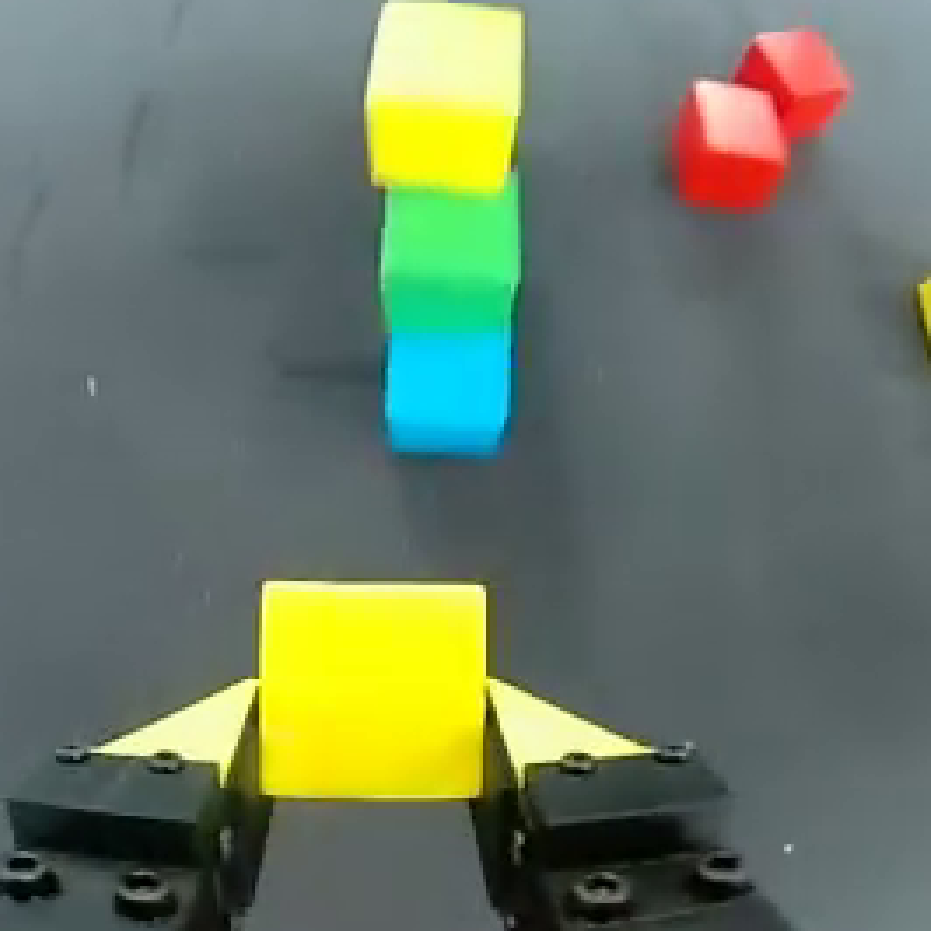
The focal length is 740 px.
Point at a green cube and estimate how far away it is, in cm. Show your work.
Location: (449, 239)
Opposite edges: (383, 253), (519, 253)
Size in pixels = 519 - 383 = 136 px
True size ≈ 3.0 cm
Distance = focal length · true size / size in pixels = 740 · 3.0 / 136 = 16.3 cm
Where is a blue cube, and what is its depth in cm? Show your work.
Location: (449, 379)
Opposite edges: (386, 392), (509, 392)
Size in pixels = 509 - 386 = 123 px
True size ≈ 3.0 cm
Distance = focal length · true size / size in pixels = 740 · 3.0 / 123 = 18.0 cm
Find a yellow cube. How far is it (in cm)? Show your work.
Location: (372, 666)
Opposite edges: (260, 689), (488, 689)
Size in pixels = 488 - 260 = 228 px
True size ≈ 3.3 cm
Distance = focal length · true size / size in pixels = 740 · 3.3 / 228 = 10.7 cm
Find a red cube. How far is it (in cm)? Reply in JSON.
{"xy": [729, 148], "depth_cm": 20.0}
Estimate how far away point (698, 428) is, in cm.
20.6
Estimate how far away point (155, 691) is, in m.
0.191
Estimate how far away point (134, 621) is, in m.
0.197
